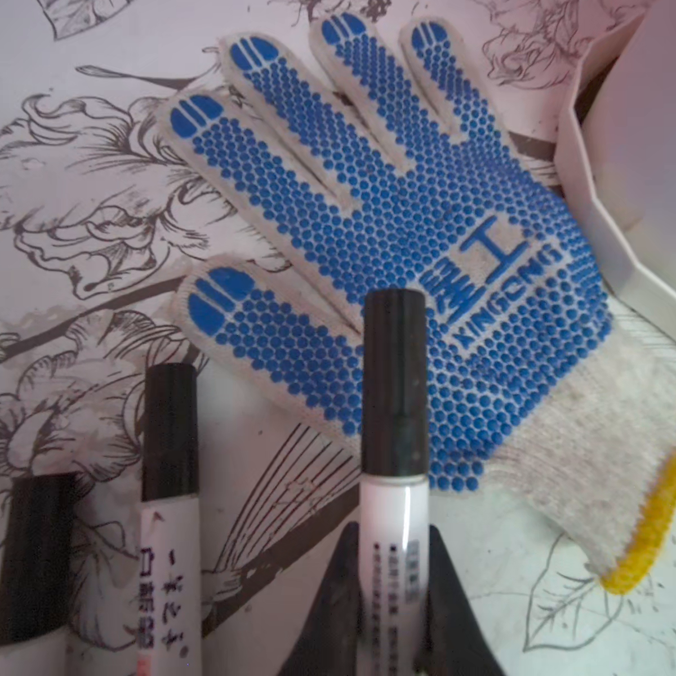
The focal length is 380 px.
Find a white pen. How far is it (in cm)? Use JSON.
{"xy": [394, 489], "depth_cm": 7.1}
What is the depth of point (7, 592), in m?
0.089
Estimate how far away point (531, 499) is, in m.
0.112
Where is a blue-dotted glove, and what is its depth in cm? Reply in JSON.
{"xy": [394, 195], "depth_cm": 14.2}
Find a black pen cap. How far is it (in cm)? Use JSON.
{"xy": [33, 583], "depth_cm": 9.0}
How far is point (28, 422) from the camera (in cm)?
11.0
